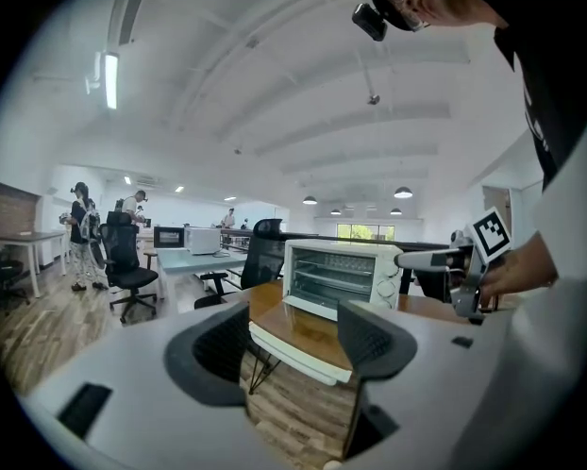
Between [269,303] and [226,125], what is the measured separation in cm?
398.5

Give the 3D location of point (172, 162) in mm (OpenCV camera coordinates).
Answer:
(-2880, -1715, 2551)

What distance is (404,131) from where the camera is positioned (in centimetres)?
241.5

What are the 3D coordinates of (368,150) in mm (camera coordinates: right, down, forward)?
(2177, -2446, 3497)

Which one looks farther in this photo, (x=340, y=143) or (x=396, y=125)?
(x=340, y=143)

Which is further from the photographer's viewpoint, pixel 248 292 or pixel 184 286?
pixel 184 286

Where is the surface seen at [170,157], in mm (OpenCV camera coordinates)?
(-2906, -1839, 2476)

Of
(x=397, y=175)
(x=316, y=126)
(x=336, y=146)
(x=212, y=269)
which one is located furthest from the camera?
(x=397, y=175)

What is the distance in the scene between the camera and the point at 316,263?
21.46 inches

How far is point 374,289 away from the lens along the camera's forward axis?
0.387m

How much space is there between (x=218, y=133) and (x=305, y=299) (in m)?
4.312

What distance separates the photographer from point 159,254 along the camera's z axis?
3.307ft

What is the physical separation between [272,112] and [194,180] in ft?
8.247

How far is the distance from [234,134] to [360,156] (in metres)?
3.706

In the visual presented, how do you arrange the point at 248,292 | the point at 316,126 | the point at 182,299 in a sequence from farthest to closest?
the point at 316,126 > the point at 182,299 > the point at 248,292

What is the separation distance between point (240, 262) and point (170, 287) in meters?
0.607

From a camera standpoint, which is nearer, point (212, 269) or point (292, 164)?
point (212, 269)

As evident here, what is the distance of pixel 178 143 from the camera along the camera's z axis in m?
2.532

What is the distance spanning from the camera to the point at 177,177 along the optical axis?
2.753 m

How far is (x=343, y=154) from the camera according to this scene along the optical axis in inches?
154.04

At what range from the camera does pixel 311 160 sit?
4529 millimetres

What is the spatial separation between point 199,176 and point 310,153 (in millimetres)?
3285

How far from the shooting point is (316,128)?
3.013m
